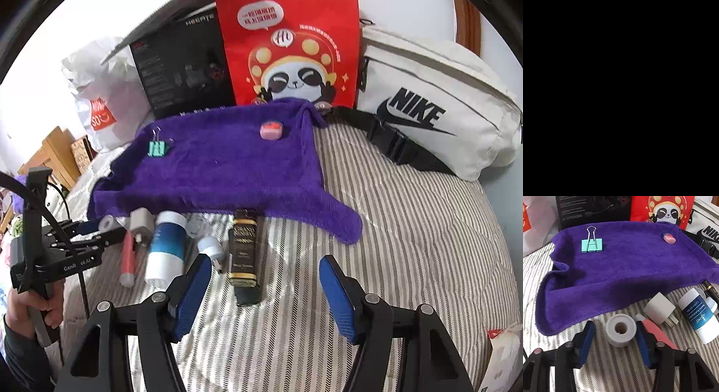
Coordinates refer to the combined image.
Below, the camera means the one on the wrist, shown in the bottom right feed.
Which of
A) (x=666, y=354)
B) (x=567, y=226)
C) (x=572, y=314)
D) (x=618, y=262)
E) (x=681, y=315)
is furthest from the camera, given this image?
(x=567, y=226)

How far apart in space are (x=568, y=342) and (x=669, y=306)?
110mm

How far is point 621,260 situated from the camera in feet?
0.626

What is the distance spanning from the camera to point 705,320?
0.104 metres

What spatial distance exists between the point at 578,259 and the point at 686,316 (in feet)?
0.660

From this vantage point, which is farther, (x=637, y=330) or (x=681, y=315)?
(x=681, y=315)

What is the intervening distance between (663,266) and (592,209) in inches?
9.34

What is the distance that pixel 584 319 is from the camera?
0.412 feet

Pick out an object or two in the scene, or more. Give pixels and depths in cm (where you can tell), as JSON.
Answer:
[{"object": "white Nike pouch", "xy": [717, 234]}, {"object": "purple towel", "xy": [616, 268], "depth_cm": 17.7}, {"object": "white tape roll", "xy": [621, 330], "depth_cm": 10.8}, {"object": "blue-and-white balm stick", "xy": [700, 314], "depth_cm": 10.9}, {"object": "black carton", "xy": [593, 197]}, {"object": "pink tube", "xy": [657, 332], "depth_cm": 11.3}]

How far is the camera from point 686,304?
124mm

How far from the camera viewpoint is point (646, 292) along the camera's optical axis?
0.445 feet

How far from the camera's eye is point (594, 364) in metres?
0.098

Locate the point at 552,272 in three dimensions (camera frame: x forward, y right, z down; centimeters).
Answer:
(11.0, -8.1, -2.7)

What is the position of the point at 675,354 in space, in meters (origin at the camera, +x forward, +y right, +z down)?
(0.067, 0.043, 0.047)

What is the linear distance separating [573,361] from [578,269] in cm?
14.6

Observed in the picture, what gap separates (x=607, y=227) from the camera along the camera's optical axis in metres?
0.236

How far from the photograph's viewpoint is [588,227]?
8.67 inches

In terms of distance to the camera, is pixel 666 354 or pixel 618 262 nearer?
pixel 666 354
